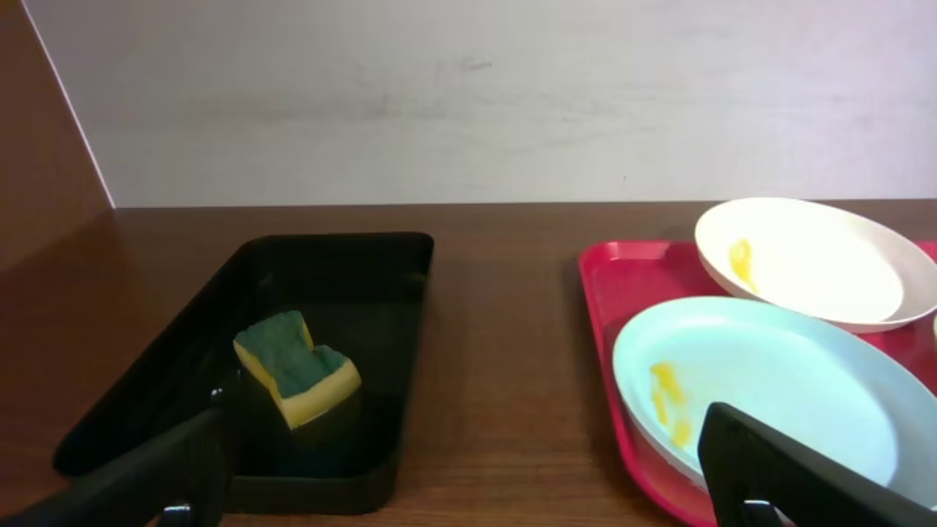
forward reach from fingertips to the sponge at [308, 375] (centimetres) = 18.5
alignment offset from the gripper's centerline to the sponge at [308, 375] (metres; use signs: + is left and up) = +0.109, -0.137
